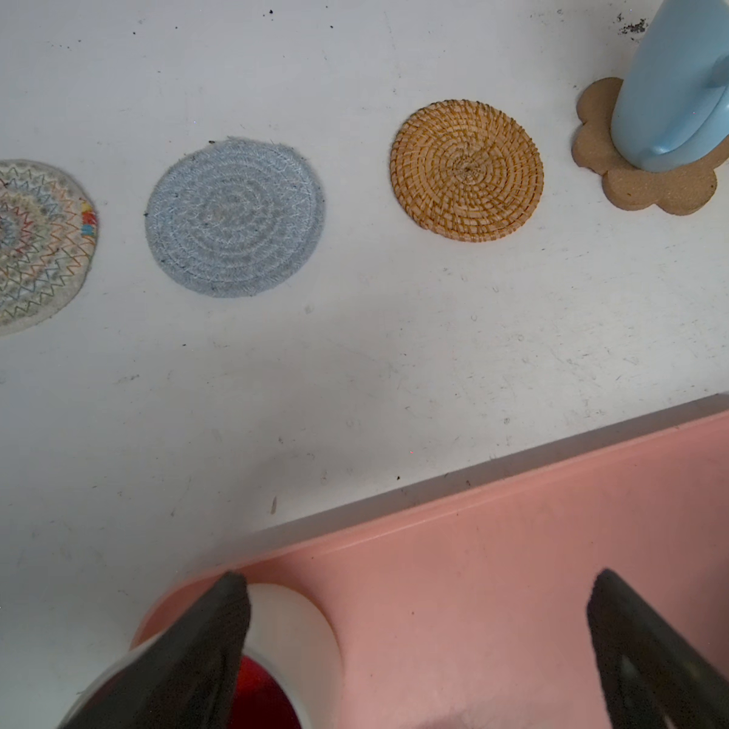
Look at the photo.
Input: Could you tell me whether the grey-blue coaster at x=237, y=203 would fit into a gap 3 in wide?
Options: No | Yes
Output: No
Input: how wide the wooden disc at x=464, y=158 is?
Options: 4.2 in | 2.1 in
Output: 4.2 in
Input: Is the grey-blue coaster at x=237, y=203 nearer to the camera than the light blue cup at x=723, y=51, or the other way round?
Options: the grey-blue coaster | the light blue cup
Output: the light blue cup
